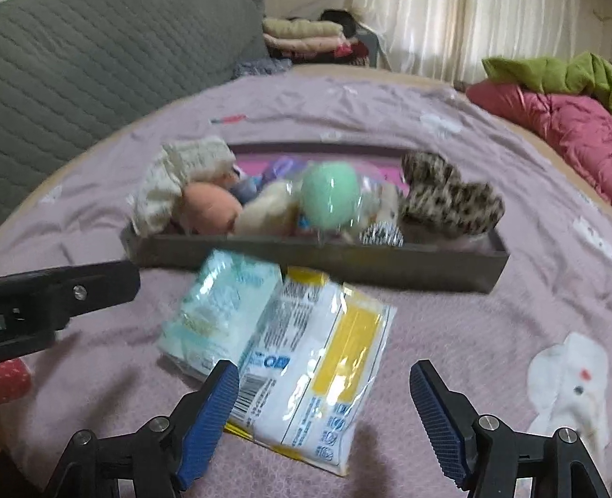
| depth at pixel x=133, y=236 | 20.3 cm |
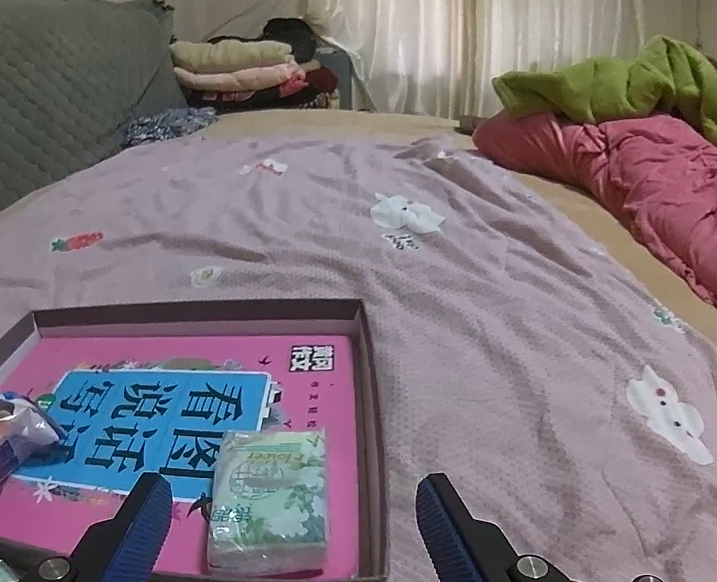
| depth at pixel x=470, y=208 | 58.5 cm |
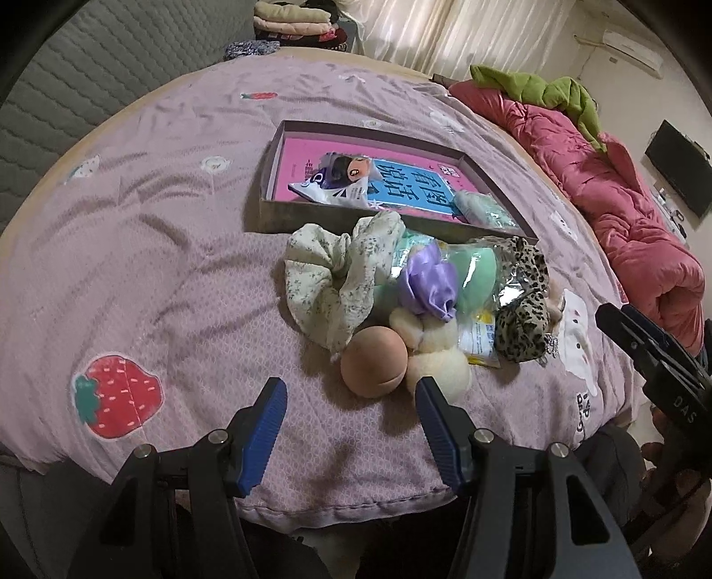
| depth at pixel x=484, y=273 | 18.5 cm |
